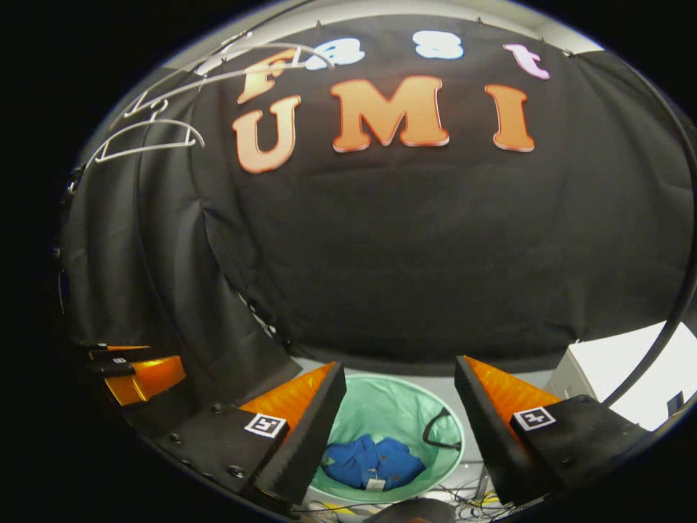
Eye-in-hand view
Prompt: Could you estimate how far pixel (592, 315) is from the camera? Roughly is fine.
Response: 0.67 meters.

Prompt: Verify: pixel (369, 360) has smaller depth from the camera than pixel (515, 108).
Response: No.

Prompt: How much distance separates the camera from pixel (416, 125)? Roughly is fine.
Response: 0.62 meters.

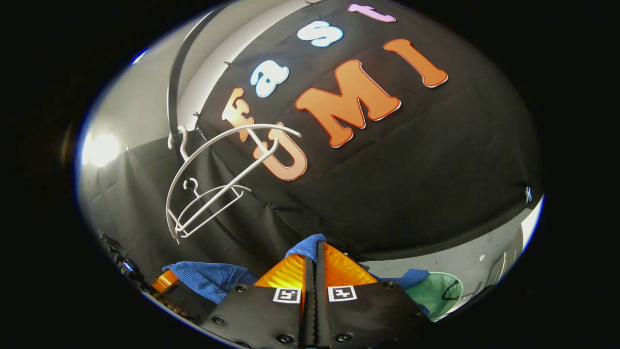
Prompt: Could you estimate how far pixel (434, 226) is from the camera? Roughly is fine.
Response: 0.77 meters.

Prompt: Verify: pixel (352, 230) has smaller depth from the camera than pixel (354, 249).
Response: Yes.

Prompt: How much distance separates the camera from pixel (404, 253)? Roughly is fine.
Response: 1.08 meters.

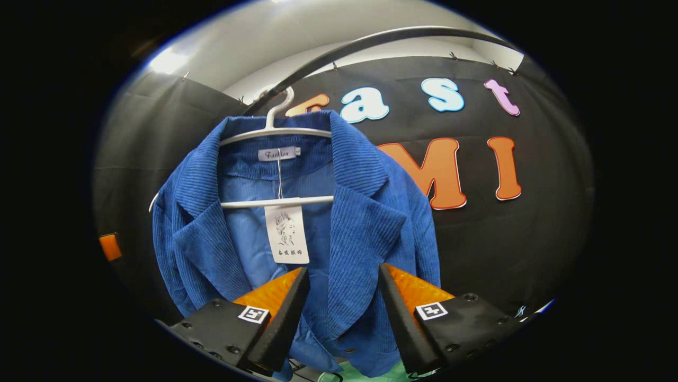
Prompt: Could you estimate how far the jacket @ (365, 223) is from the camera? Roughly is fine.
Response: 0.16 meters.

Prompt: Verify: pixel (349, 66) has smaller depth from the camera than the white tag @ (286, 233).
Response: No.

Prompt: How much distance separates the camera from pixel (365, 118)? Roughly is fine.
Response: 0.73 meters.

